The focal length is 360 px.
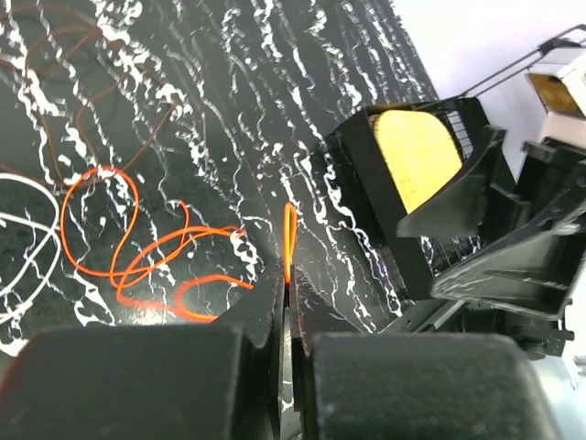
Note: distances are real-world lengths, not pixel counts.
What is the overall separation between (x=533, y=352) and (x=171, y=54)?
59.9 centimetres

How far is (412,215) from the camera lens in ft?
1.05

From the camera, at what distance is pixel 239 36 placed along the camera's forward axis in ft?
1.64

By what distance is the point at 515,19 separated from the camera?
0.66 meters

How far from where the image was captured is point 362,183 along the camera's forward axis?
551 millimetres

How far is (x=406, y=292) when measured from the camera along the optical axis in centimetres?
53.9

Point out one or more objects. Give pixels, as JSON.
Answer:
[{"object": "darker brown cable", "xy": [77, 47]}, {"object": "orange cable", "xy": [141, 250]}]

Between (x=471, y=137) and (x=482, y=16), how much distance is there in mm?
234

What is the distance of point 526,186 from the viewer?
0.28m

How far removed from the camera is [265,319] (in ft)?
0.27

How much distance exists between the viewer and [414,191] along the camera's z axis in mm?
541

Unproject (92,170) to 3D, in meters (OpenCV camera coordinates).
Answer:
(-0.199, -0.052, 0.349)

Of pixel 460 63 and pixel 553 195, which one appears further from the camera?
pixel 460 63

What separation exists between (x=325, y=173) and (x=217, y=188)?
0.558 ft

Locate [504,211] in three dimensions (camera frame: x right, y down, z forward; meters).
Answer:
(0.173, -0.010, 0.291)

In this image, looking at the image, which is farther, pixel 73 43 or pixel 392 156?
pixel 392 156

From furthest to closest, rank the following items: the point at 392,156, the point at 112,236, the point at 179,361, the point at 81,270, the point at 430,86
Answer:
the point at 430,86 > the point at 392,156 > the point at 112,236 > the point at 81,270 > the point at 179,361

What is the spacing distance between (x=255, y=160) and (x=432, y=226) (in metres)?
0.23
